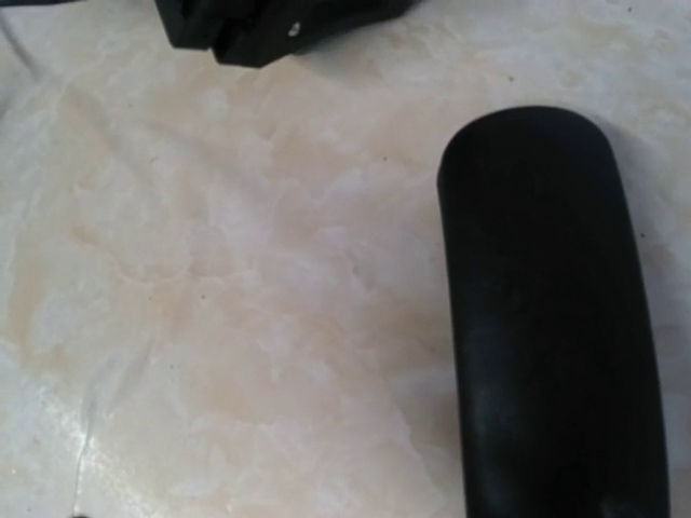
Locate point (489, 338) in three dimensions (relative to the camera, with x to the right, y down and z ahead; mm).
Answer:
(45, 24, 162)

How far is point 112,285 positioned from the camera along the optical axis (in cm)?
22.6

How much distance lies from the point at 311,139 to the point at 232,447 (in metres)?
0.127

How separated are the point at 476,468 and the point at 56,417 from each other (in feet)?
0.562

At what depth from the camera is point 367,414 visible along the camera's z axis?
19.1 centimetres

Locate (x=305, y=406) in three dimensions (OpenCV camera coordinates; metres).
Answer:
(-0.013, 0.053, 0.196)

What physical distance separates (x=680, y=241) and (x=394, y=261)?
109mm

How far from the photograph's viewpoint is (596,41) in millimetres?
216

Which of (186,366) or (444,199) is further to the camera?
(186,366)

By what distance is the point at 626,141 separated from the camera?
201mm

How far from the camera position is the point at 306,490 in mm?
187

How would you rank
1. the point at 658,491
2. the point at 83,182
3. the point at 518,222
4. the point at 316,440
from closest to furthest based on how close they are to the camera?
the point at 658,491 → the point at 518,222 → the point at 316,440 → the point at 83,182

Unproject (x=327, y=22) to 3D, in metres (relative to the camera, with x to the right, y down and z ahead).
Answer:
(-0.005, -0.096, 0.212)

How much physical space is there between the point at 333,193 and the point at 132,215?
9.1 cm

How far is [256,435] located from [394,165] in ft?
0.382

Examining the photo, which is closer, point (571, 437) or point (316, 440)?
point (571, 437)

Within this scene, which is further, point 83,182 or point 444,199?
point 83,182

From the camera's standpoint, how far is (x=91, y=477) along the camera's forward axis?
8.00 inches

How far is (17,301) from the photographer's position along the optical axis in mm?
234

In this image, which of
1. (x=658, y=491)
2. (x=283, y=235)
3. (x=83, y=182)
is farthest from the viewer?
(x=83, y=182)

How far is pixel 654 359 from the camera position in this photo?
14.9 cm

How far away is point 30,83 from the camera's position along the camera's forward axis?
0.274 metres

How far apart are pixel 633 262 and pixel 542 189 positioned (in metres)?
0.036
